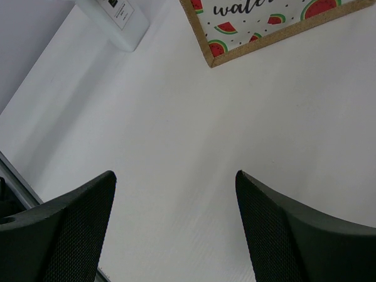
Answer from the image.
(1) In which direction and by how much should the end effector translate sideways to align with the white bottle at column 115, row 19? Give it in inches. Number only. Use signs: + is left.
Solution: +4.3
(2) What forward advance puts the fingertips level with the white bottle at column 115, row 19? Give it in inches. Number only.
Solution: 14.6
